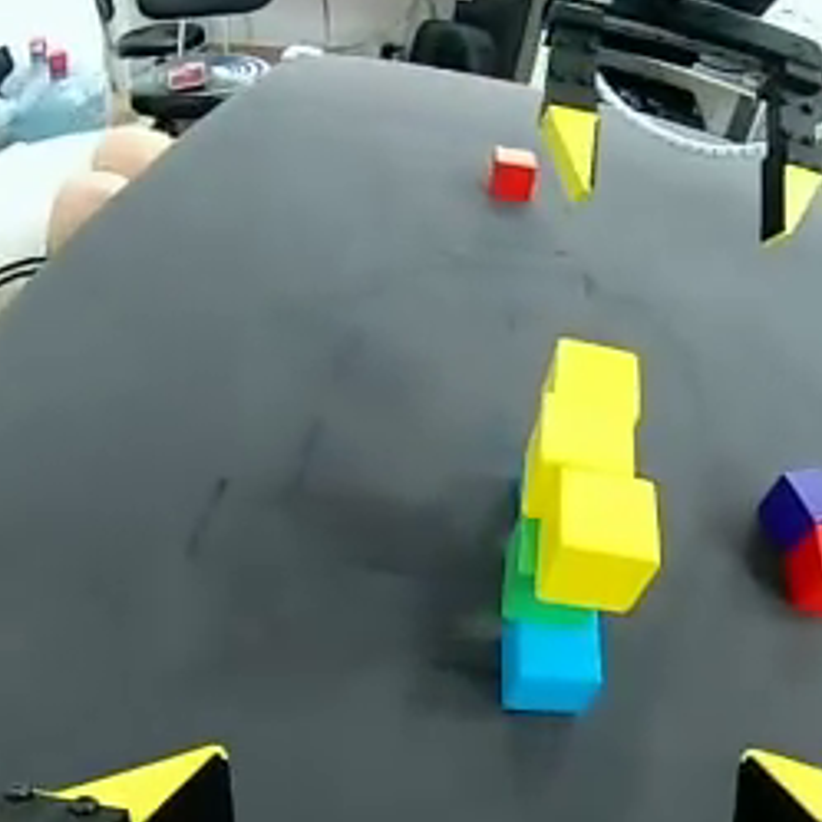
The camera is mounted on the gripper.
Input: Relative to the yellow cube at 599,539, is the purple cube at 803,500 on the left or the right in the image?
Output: right
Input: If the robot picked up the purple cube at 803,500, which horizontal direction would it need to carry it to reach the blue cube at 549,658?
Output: left
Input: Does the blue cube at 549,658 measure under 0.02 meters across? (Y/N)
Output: N
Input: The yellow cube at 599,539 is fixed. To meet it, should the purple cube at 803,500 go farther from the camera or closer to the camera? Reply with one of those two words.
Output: closer
